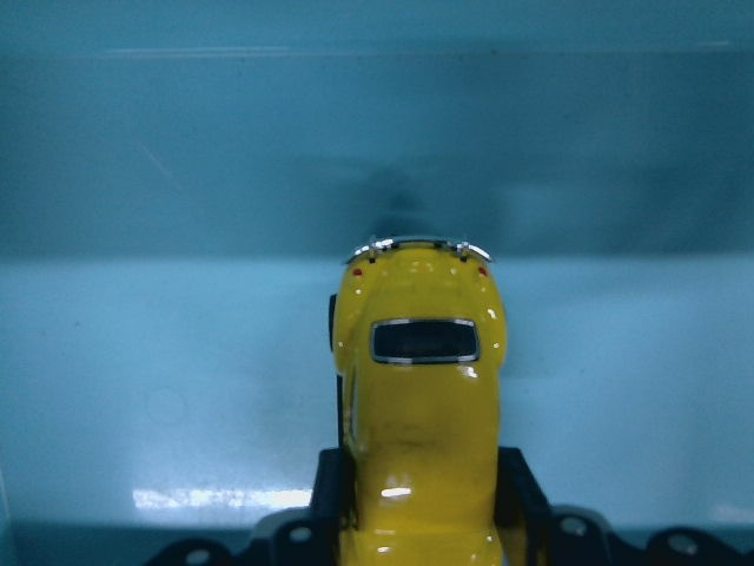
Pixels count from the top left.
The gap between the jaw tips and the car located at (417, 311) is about 5.7 centimetres.
